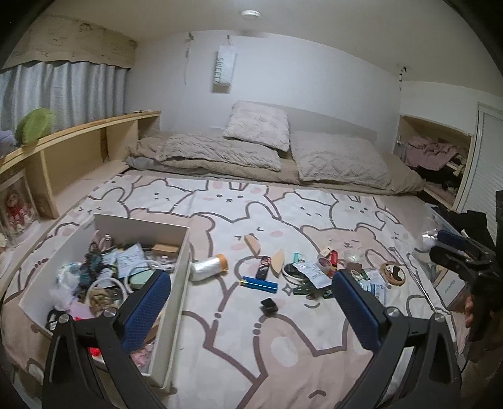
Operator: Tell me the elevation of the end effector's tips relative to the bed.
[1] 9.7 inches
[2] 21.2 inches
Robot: 1
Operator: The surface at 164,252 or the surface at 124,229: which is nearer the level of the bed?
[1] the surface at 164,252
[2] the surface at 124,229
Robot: 1
